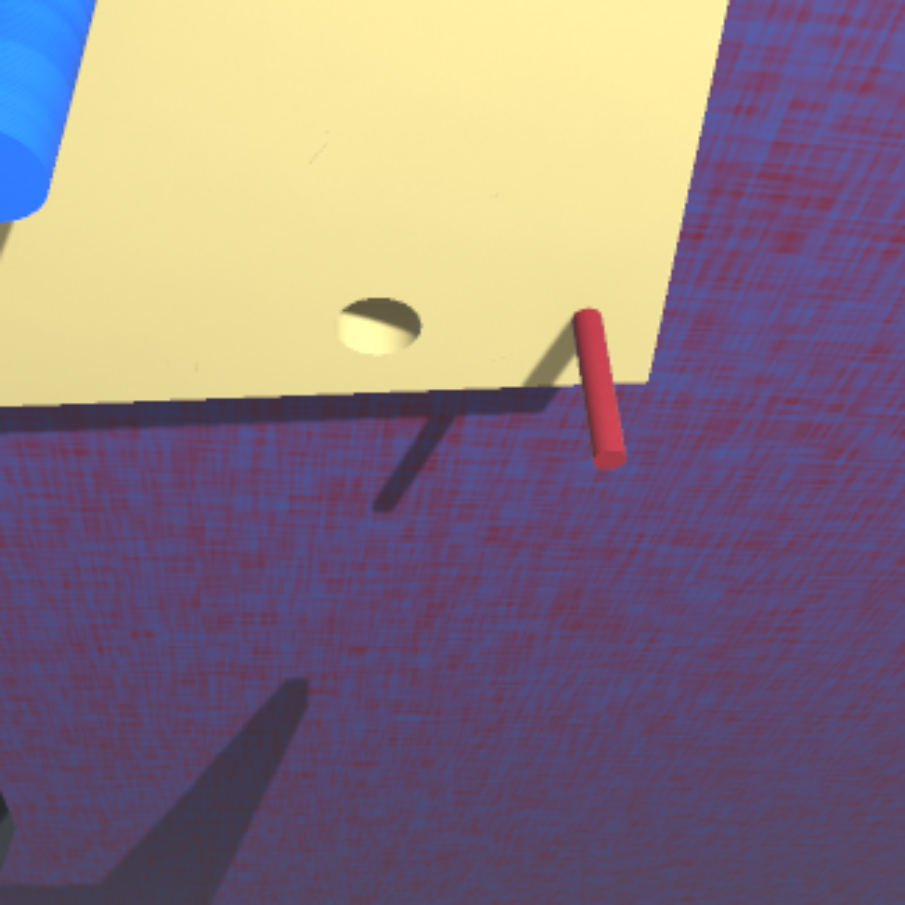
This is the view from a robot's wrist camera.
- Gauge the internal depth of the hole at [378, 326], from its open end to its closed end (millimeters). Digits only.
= 12
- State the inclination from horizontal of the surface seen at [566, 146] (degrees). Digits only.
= 0
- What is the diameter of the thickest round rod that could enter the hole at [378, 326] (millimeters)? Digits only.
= 15
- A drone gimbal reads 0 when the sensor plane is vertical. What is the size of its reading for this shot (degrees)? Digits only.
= 35
